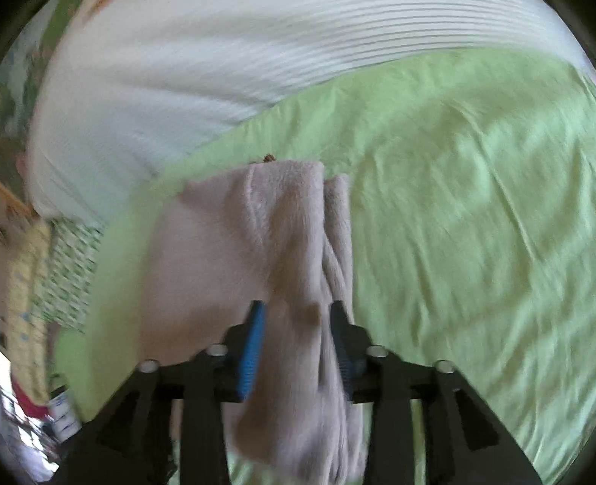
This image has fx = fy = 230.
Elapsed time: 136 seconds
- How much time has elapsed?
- 136 seconds
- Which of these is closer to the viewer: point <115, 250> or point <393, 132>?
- Point <393, 132> sits closer.
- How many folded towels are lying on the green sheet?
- One towel
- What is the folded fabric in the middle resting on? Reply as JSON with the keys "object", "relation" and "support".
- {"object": "folded fabric", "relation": "on", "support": "green sheet"}
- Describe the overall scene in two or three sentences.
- A folded, pinkish-grey cloth that looks like a towel lies on a light green sheet. White fabric stretches across the top, and some patterned fabric is visible at the left. The black fingers of a gripper reach in from the bottom, one of them with a blue part.
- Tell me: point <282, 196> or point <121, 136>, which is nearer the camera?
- Point <282, 196> is closest.
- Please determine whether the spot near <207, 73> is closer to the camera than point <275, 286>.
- No
